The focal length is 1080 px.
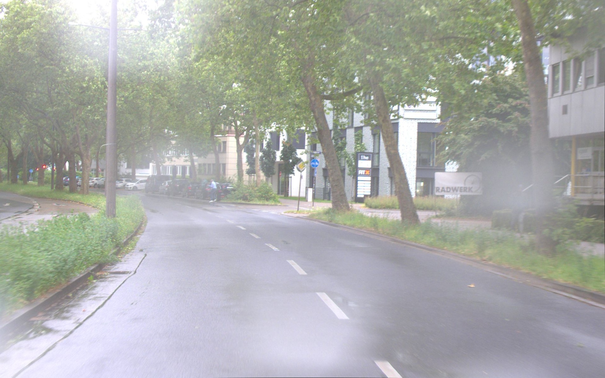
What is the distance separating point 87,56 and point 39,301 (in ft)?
203

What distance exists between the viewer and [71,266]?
14.5 meters

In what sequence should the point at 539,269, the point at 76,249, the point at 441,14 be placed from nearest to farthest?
the point at 76,249 → the point at 539,269 → the point at 441,14

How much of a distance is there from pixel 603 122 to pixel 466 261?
80.6 feet

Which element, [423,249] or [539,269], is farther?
[423,249]

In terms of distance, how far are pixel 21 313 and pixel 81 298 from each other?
10.5ft

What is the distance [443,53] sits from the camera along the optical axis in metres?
29.9

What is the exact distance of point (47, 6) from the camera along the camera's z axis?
72424 millimetres

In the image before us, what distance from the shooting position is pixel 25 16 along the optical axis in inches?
2884

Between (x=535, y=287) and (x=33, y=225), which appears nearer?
(x=33, y=225)

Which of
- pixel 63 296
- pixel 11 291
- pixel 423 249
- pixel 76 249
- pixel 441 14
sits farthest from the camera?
pixel 441 14

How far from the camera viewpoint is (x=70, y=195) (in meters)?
79.7

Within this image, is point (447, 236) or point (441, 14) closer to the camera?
point (447, 236)

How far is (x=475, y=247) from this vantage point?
2382 centimetres

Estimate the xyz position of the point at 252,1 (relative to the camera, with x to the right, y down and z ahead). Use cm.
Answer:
(-132, -499, 2947)

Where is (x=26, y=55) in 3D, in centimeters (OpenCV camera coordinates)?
(-1835, -866, 7240)

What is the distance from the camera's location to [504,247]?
24.7 m

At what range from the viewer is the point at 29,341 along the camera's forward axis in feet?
34.1

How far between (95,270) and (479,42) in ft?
55.5

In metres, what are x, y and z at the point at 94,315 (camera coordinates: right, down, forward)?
(-2.39, 1.50, 12.53)

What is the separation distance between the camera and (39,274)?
41.2 feet

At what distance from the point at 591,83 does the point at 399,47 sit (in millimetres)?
19790

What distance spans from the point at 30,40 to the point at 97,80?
195 inches
